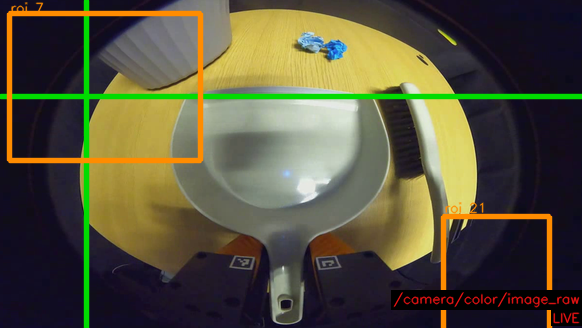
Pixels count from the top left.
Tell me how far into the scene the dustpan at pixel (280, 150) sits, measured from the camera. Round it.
5 inches.
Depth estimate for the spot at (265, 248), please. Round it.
4 inches.
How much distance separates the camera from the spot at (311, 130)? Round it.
6 inches.
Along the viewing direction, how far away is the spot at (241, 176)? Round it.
5 inches.
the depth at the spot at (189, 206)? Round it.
5 inches.
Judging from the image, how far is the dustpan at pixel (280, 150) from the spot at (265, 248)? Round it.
4 inches.
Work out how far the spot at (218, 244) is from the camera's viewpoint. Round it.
5 inches.
